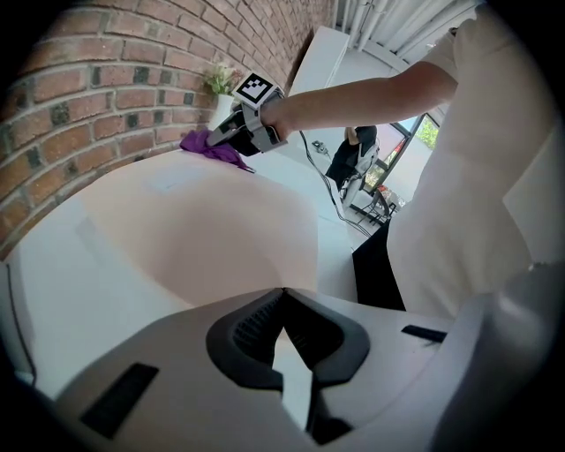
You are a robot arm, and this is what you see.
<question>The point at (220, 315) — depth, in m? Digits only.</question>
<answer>0.063</answer>
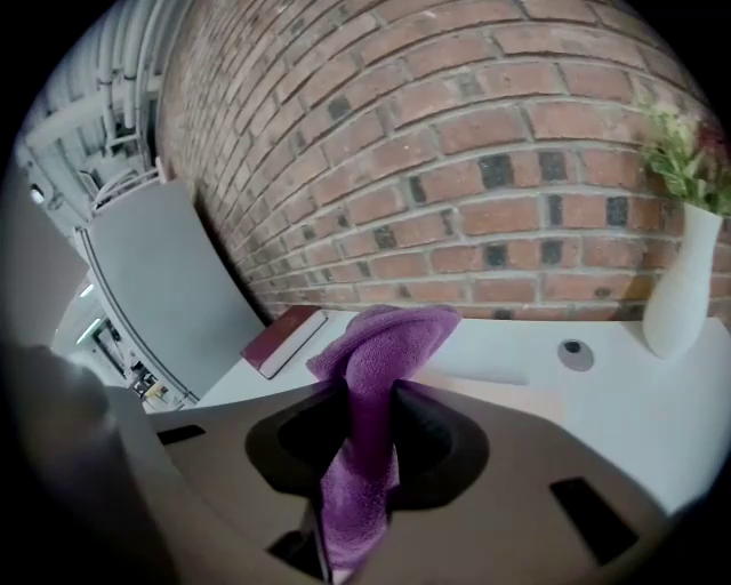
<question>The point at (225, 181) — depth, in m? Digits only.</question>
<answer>0.440</answer>
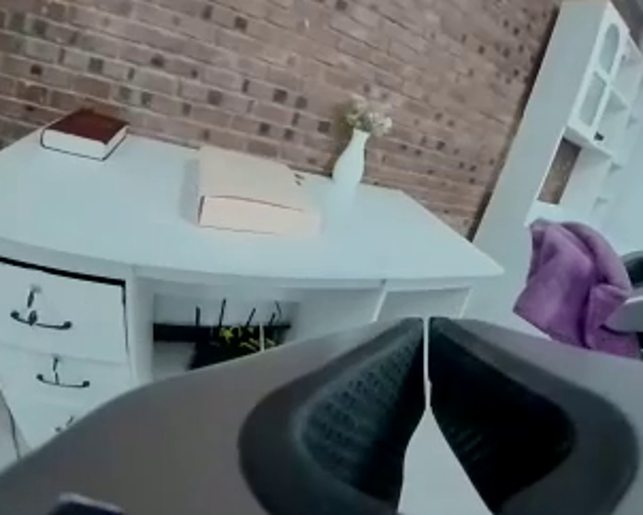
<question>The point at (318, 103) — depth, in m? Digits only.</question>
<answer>1.060</answer>
